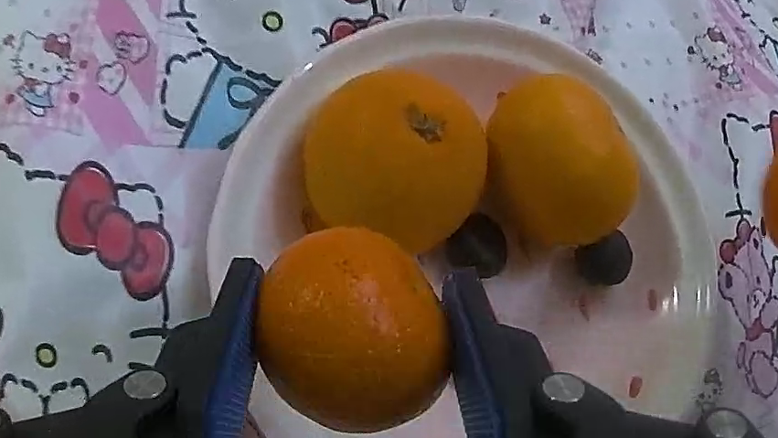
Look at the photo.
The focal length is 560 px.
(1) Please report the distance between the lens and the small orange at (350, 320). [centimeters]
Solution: Roughly 9.4 centimeters.
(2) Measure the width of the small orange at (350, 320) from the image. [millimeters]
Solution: About 35 millimeters.
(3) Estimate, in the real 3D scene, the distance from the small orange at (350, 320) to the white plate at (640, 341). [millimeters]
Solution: Best guess: 165 millimeters.
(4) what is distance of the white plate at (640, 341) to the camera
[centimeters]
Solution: It's about 19.7 centimeters away.
